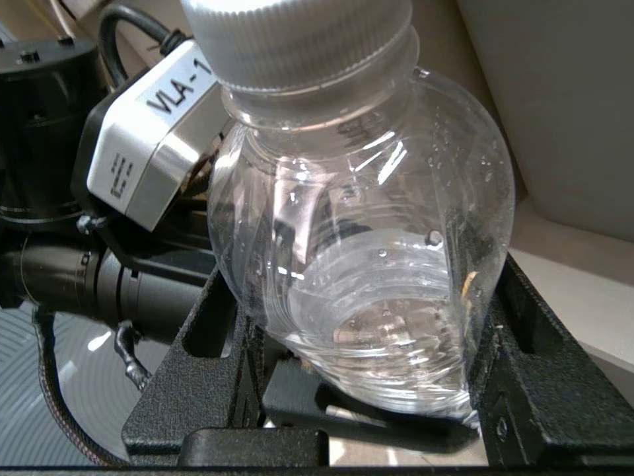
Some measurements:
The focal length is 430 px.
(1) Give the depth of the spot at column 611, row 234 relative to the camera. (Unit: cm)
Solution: ~40.1 centimetres
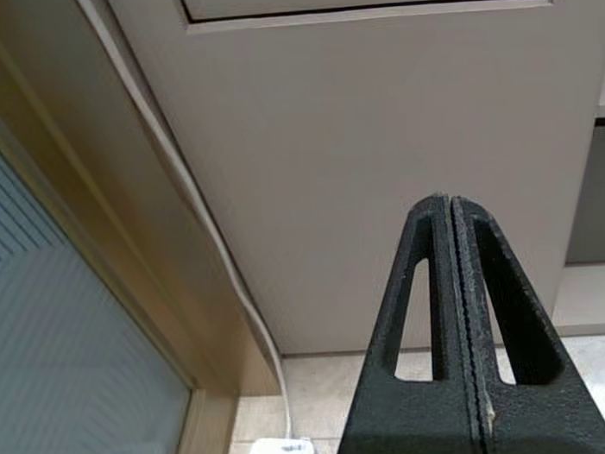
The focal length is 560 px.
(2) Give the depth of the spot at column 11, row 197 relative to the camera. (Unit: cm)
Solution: ~49.7 centimetres
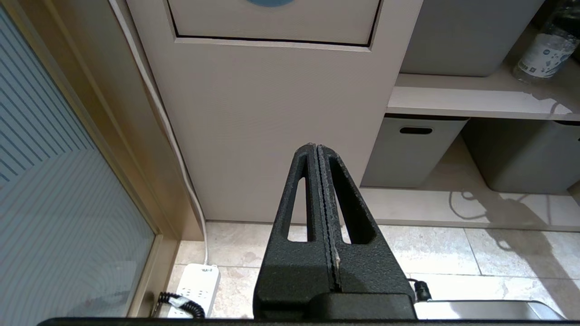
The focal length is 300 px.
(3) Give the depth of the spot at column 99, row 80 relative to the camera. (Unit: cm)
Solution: ~43.0 centimetres
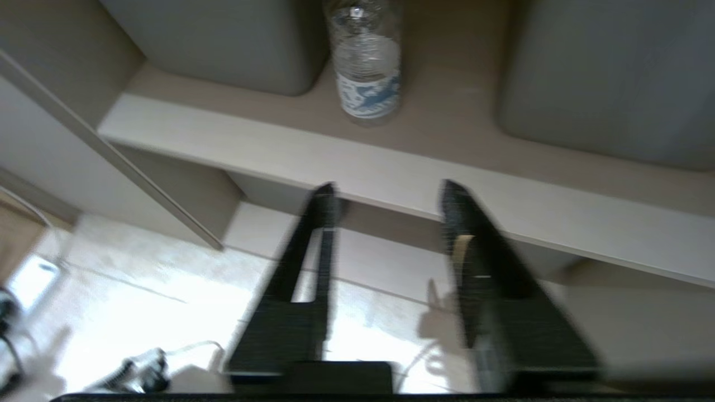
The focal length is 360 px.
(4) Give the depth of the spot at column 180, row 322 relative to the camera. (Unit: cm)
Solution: ~77.9 centimetres
